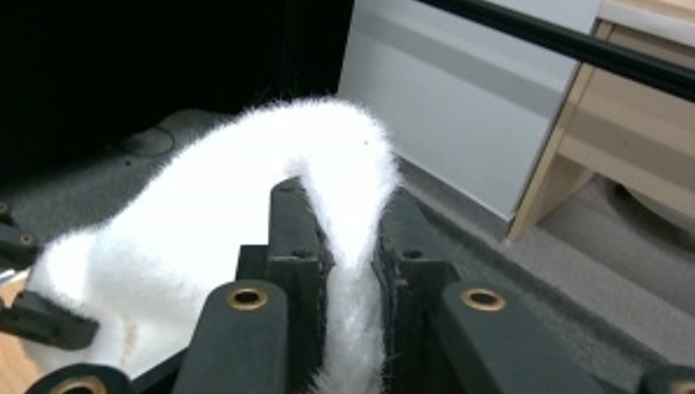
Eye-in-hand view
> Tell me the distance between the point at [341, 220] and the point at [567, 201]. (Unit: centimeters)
182.7
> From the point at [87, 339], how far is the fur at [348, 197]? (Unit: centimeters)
18.2
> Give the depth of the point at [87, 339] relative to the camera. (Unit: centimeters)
22.4
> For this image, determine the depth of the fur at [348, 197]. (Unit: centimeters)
10.4
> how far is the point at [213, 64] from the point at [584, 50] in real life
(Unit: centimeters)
116.4
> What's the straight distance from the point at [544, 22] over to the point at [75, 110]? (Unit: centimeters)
127.7
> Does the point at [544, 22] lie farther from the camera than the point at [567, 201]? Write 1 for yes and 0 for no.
0
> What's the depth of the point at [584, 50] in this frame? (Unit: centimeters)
91.4
